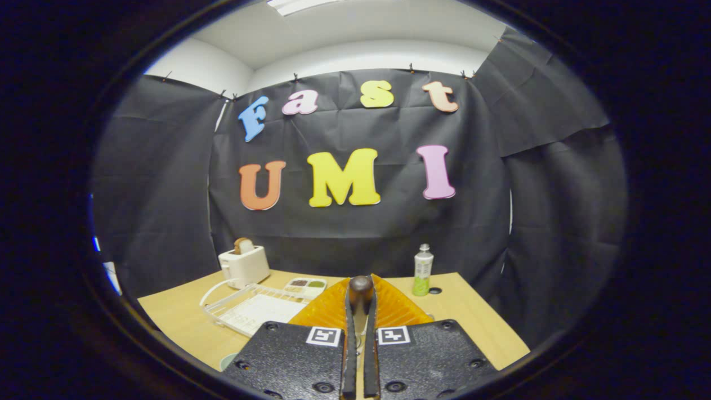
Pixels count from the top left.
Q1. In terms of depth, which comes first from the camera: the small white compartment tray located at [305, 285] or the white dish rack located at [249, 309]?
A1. the white dish rack

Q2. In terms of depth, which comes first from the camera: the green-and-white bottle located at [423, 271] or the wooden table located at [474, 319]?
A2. the wooden table

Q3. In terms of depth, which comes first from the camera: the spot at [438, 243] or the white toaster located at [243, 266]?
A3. the white toaster located at [243, 266]

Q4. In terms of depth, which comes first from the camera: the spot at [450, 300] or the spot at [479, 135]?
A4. the spot at [450, 300]

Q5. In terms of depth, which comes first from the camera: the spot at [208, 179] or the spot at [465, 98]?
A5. the spot at [465, 98]

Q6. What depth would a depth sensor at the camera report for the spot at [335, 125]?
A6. roughly 34.8 in

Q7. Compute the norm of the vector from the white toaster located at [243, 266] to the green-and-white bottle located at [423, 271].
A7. roughly 25.7 in

